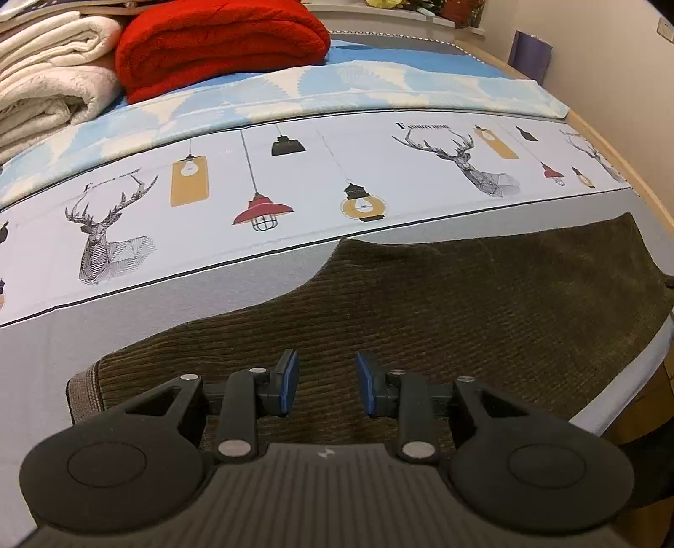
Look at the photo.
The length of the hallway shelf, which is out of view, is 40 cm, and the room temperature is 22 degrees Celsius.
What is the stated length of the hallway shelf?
40 cm
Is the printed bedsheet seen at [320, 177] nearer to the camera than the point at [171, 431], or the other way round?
the point at [171, 431]
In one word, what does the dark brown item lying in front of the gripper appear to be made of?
Fabric
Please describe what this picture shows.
A black gripper is positioned above a bed on which a dark brown ribbed garment lies, with patterned bedding and folded blankets behind it.
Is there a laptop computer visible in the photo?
No, there is not.
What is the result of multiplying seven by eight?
Fifty-six
